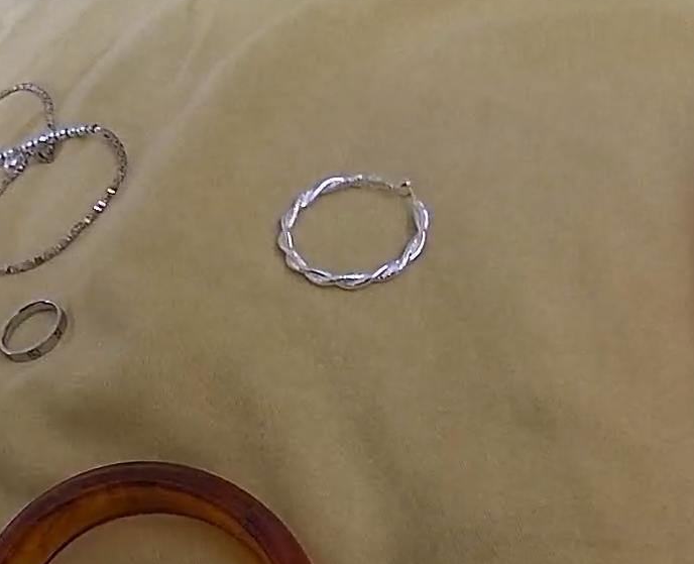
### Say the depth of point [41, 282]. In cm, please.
16.8 cm

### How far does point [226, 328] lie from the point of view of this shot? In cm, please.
14.5 cm

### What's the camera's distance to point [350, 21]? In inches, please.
9.0 in

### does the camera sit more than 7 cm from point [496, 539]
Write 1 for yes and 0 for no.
1

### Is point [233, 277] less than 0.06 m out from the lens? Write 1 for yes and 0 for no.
0

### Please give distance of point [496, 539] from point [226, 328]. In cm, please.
7.8 cm

